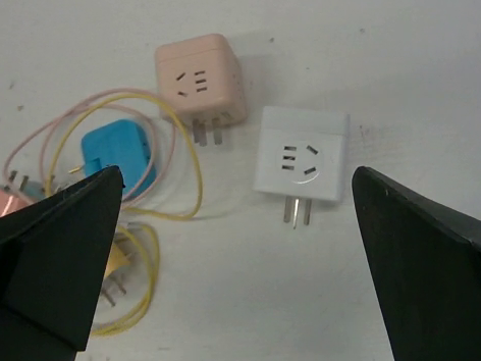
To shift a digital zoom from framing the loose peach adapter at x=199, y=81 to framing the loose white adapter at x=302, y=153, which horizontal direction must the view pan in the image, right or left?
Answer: Right.
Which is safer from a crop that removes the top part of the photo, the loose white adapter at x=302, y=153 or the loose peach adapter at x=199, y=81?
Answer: The loose white adapter.
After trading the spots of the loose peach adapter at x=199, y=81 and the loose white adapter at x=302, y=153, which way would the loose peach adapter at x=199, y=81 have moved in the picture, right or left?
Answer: Right.
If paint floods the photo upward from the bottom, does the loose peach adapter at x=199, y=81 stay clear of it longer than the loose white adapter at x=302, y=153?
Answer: Yes.
